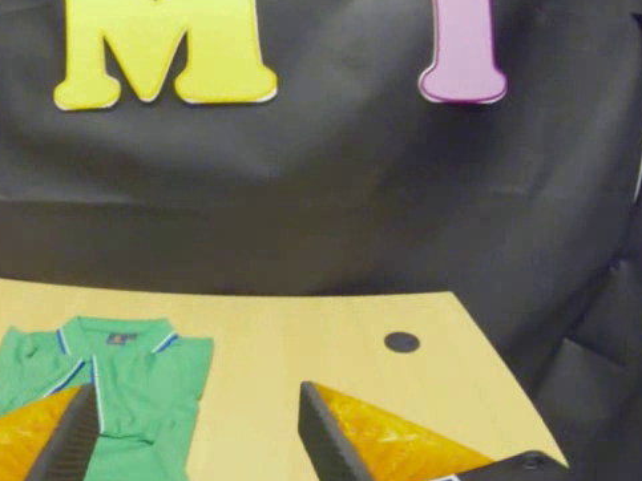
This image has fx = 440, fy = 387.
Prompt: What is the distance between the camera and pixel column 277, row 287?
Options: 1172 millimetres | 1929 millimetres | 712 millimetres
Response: 712 millimetres

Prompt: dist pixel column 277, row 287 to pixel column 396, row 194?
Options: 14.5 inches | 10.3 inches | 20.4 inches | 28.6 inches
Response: 10.3 inches

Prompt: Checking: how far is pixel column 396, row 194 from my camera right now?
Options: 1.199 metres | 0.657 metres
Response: 0.657 metres

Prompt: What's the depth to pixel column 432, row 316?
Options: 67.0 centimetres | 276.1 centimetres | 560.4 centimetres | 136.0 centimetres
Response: 67.0 centimetres

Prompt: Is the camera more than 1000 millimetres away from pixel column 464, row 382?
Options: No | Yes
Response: No

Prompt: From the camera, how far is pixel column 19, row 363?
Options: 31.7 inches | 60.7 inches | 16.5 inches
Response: 16.5 inches

